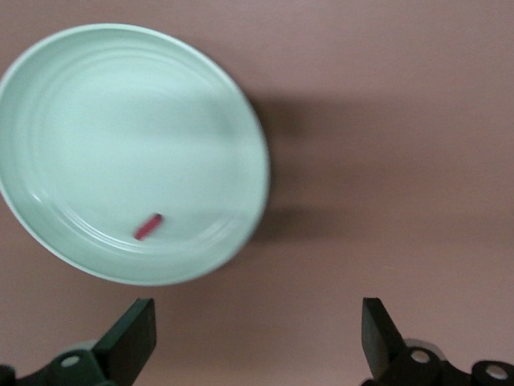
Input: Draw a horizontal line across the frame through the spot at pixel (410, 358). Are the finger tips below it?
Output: No.
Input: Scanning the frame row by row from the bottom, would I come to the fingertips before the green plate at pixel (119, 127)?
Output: Yes.
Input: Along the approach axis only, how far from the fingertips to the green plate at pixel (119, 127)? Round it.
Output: 11 centimetres.
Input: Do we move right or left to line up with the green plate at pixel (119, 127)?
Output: Left.
